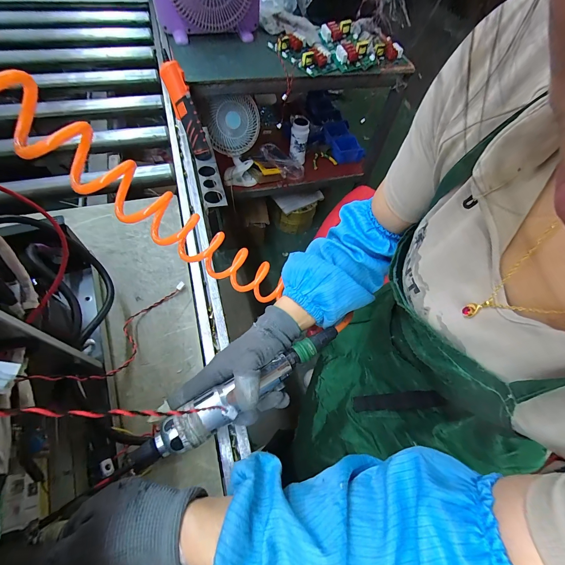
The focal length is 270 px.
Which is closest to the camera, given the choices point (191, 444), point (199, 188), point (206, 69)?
point (191, 444)

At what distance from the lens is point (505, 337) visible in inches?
7.34

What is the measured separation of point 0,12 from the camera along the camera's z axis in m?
0.807

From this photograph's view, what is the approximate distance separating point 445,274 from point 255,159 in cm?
101.4

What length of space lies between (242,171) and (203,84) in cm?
34.4

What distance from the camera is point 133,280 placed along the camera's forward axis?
0.472m

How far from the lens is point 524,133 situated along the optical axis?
0.152 meters

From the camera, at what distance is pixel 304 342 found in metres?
0.332

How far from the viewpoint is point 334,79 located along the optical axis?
0.842 meters

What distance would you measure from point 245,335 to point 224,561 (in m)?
0.189

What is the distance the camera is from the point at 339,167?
4.058 ft

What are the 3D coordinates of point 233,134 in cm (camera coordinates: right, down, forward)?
(-17.0, -51.3, 94.7)

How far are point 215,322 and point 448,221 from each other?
35.6 centimetres

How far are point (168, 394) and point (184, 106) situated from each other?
0.587 meters

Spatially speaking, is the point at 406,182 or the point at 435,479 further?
the point at 406,182

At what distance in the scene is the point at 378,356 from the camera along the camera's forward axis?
19.35 inches

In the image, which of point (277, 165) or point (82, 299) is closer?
point (82, 299)

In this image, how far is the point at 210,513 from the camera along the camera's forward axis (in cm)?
20.9

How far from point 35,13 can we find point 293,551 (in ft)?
4.623

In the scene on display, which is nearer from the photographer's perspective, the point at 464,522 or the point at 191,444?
the point at 464,522

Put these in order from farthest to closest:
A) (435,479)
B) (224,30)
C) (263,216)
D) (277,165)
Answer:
(263,216)
(277,165)
(224,30)
(435,479)

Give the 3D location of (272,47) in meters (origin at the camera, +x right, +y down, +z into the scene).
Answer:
(-0.033, -0.744, 0.864)

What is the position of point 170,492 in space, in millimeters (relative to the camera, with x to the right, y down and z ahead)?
(-88, 165, 214)
